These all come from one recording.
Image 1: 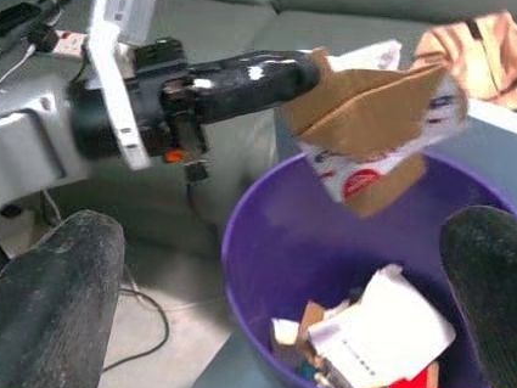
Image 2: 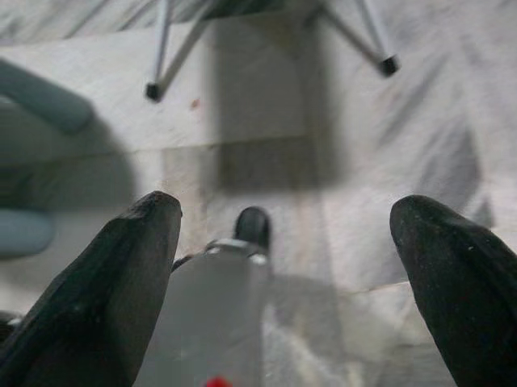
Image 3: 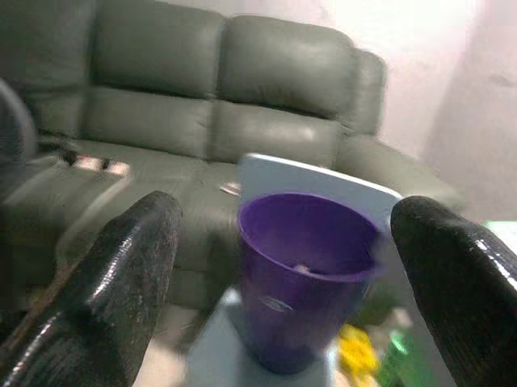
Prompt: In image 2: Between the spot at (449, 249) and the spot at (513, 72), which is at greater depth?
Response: The spot at (513, 72).

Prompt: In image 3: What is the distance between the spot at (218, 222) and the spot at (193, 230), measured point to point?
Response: 6.9 centimeters.

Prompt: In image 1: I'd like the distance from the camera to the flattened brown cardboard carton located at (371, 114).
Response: 31.5 centimeters.

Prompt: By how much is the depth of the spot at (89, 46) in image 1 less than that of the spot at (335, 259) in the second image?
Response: 37.1 centimeters.

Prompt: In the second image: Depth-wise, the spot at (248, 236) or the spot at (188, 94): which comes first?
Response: The spot at (248, 236).

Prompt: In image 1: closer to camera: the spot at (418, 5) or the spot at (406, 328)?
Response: The spot at (406, 328).

